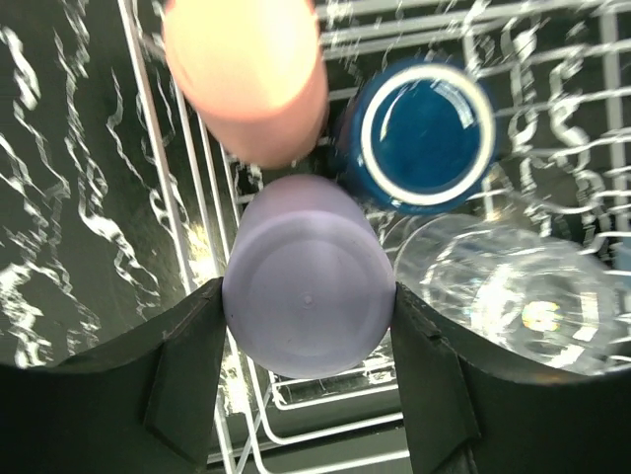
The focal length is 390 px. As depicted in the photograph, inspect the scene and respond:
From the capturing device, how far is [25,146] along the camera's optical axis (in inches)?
11.38

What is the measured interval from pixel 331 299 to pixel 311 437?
24.5 cm

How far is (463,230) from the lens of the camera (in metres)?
0.209

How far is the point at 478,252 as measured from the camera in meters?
0.184

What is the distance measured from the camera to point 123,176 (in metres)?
0.296

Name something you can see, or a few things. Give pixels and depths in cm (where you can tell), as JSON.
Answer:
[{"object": "clear glass", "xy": [513, 296]}, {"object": "salmon-pink cup", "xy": [247, 69], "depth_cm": 14.8}, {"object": "dark blue cup", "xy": [423, 134], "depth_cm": 20.2}, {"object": "upside-down lavender cup", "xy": [308, 286], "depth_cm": 12.8}]

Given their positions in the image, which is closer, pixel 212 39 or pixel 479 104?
pixel 212 39

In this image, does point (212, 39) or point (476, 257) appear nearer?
point (212, 39)

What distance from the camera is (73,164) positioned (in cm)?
29.3

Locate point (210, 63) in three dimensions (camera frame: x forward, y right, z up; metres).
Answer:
(0.147, -0.041, 0.068)

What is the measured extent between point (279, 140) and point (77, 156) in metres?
0.191

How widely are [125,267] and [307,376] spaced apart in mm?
224

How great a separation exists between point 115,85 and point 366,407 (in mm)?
328

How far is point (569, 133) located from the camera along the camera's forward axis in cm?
31.7

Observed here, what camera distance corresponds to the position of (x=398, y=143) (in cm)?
20.0

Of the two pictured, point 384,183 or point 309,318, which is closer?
point 309,318

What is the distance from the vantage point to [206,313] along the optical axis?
110 mm

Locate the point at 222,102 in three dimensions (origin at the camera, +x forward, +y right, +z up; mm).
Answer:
(150, -37, 54)
